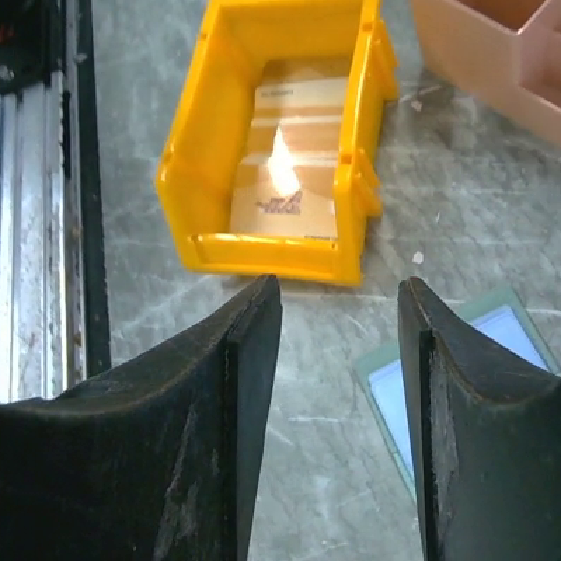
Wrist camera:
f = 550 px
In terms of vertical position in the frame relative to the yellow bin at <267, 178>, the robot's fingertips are further down.
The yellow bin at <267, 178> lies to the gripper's left.
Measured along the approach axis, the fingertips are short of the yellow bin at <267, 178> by 18 centimetres.
